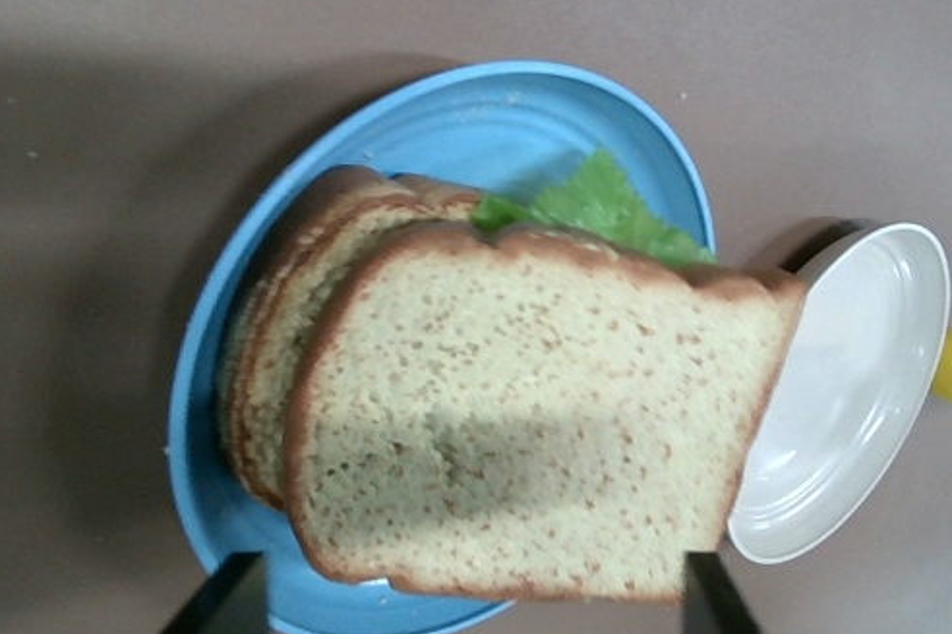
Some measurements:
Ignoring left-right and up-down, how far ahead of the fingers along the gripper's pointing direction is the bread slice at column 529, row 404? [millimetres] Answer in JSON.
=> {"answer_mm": 36}
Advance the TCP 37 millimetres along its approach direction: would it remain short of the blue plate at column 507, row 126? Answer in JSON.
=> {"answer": true}
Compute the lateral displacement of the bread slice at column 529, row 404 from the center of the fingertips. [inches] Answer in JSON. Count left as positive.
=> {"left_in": -0.4}
